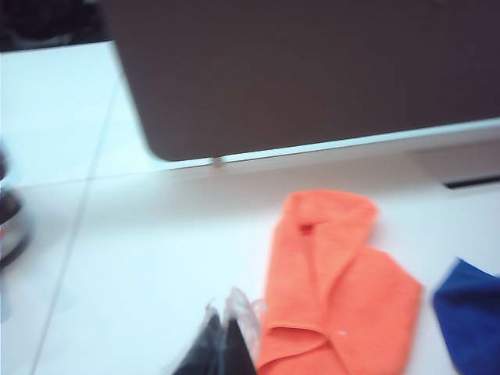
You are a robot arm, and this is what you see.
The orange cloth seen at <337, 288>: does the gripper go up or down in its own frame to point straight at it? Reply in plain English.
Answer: You'd move down.
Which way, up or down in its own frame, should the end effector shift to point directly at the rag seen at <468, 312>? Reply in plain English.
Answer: Move down.
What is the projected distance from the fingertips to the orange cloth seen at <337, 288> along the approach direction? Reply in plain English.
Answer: Estimated 20.8 cm.
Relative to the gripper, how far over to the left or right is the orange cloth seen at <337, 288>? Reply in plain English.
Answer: My estimate is 9.1 cm right.
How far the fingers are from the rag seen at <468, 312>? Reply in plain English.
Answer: Something like 35.2 cm.
